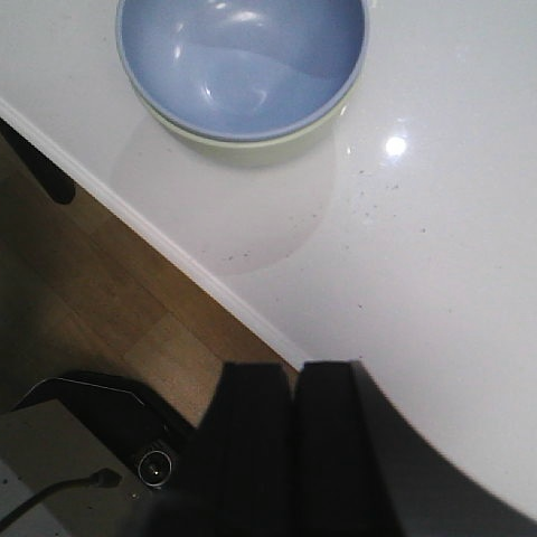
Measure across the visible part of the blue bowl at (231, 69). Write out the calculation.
True size ≈ 12.5 cm
Edge pixels: (126, 71), (358, 71)
Size in the image = 358 − 126 = 232 px
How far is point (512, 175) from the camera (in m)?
0.352
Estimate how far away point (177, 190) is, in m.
0.350
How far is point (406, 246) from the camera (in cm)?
33.4
